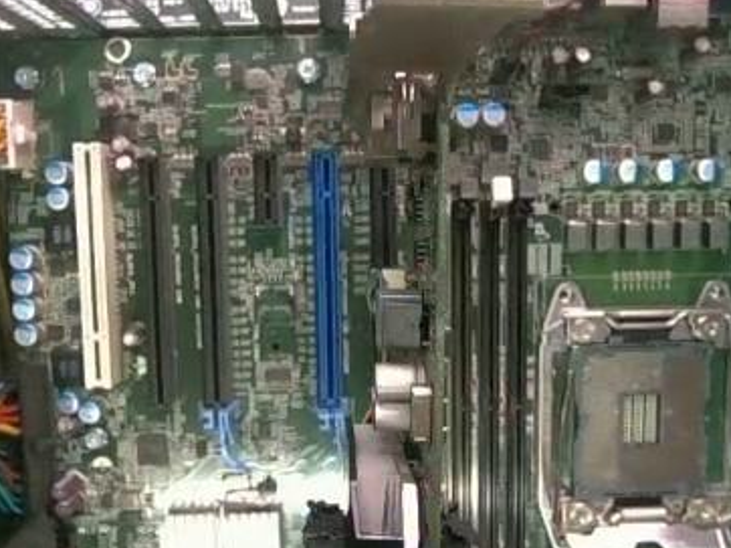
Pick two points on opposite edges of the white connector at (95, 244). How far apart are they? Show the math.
Real span ~ 8.5 cm
Edge pixels: (90, 143), (104, 390)
Apparent span = sqrt((104 - 90)**2 + (390 - 143)**2) = 247 px
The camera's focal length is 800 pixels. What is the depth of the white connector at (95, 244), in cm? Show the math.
Depth = focal length * real span / apparent span = 800 * 8.5 / 247 = 27.5 cm
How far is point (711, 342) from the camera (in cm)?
29.2
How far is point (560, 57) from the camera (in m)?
0.273
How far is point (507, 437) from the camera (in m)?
0.297
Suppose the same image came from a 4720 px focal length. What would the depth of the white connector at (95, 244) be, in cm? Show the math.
Depth = focal length * real span / apparent span = 4720 * 8.5 / 247 = 162.4 cm
